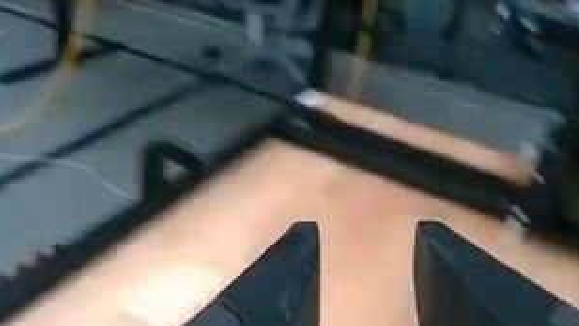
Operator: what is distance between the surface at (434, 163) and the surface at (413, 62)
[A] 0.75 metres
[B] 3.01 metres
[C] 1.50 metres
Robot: [B] 3.01 metres
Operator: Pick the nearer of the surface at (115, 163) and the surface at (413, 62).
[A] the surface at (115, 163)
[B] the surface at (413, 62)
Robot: [A] the surface at (115, 163)
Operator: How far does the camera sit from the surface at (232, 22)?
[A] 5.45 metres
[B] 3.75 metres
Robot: [B] 3.75 metres
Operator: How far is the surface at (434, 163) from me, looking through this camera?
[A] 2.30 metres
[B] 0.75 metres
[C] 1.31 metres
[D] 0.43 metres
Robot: [B] 0.75 metres
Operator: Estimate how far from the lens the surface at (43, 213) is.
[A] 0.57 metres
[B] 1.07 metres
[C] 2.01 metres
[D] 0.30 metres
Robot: [C] 2.01 metres
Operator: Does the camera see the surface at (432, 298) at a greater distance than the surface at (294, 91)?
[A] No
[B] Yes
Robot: [A] No
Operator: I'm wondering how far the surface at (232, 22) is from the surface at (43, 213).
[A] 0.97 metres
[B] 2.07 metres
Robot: [B] 2.07 metres
